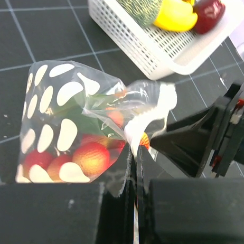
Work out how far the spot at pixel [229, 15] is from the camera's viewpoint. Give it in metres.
Roughly 0.493 m.
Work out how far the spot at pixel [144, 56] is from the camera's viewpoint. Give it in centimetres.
Roughly 37.5 cm.
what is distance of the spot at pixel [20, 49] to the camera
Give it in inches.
Roughly 13.9 in.
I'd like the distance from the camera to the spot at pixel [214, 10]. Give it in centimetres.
Roughly 46.9 cm.
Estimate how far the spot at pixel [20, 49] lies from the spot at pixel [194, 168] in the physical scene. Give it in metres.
Roughly 0.326 m.
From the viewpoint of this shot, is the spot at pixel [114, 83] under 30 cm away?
Yes.
